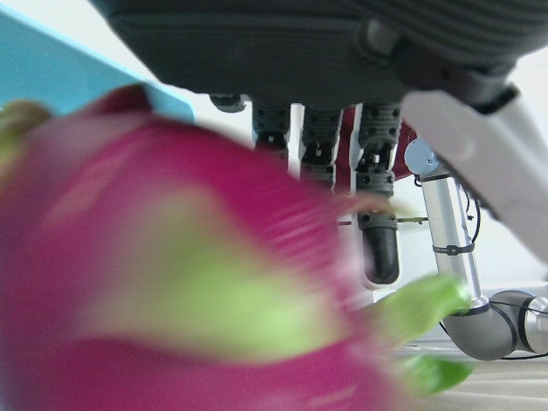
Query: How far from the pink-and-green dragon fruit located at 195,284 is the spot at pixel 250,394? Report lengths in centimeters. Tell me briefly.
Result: It's about 3.3 cm.
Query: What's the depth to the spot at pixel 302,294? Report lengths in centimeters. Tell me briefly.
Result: Approximately 10.6 cm.
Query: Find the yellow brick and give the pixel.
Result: I can't spot any yellow brick.
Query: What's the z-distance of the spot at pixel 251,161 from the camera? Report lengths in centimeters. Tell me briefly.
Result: Looks like 11.7 cm.
